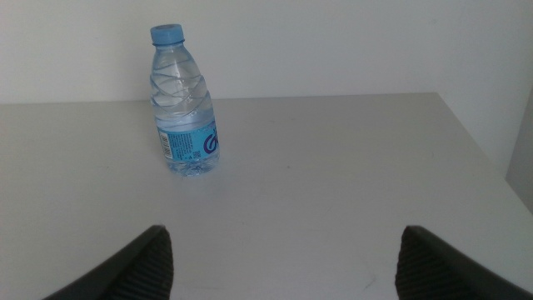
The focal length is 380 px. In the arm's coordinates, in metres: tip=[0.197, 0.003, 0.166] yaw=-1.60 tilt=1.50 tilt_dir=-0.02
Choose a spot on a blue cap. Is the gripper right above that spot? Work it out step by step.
Blue cap: pixel (167, 33)
Going straight down, the gripper lands: below the picture
Offset right in the picture ≈ -0.097 m
Offset up in the picture ≈ 0.280 m
Picture right, in the arm's axes = (cos(yaw), sin(yaw)) = (cos(-1.60), sin(-1.60)) = (-0.029, -1.000)
Picture up, in the arm's axes = (-sin(yaw), cos(yaw)) = (1.000, -0.029)
Move = offset right × picture right + offset up × picture up = -0.097 × (-0.029, -1.000) + 0.280 × (1.000, -0.029) = (0.283, 0.089) m
Target = tip + move = (0.197, 0.003) + (0.283, 0.089) = (0.480, 0.092) m
Distance to move = √(0.283² + 0.089²) = 0.297 m
Lined up (within 0.02 m)? 0.297 ≥ 0.02, so no
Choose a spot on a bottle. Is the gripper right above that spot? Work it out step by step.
Bottle: pixel (181, 105)
Going straight down, the gripper lands: below the picture
Offset right in the picture ≈ -0.095 m
Offset up in the picture ≈ 0.273 m
Picture right, in the arm's axes = (cos(yaw), sin(yaw)) = (cos(-1.60), sin(-1.60)) = (-0.029, -1.000)
Picture up, in the arm's axes = (-sin(yaw), cos(yaw)) = (1.000, -0.029)
Move = offset right × picture right + offset up × picture up = -0.095 × (-0.029, -1.000) + 0.273 × (1.000, -0.029) = (0.276, 0.087) m
Target = tip + move = (0.197, 0.003) + (0.276, 0.087) = (0.473, 0.090) m
Distance to move = √(0.276² + 0.087²) = 0.289 m
Lined up (within 0.02 m)? 0.289 ≥ 0.02, so no
